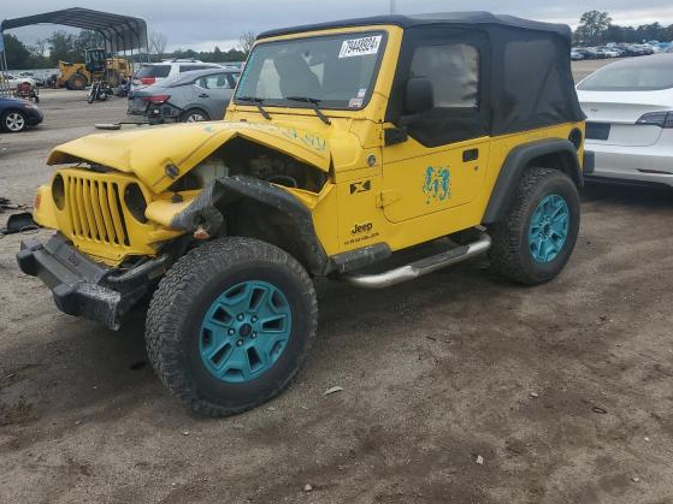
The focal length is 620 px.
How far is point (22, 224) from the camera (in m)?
4.168
